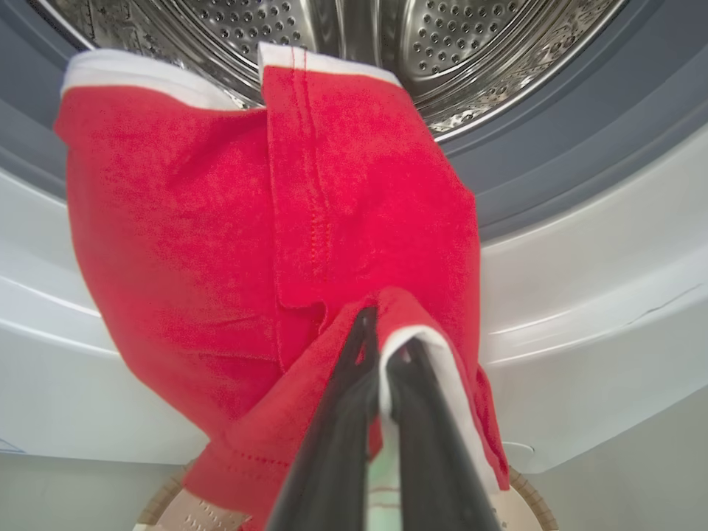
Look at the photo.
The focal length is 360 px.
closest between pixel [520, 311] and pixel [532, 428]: pixel [520, 311]
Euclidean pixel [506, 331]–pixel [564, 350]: 4 cm
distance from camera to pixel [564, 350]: 21 cm
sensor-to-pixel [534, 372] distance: 23 cm
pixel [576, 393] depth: 24 cm
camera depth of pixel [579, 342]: 20 cm
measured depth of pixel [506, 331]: 22 cm
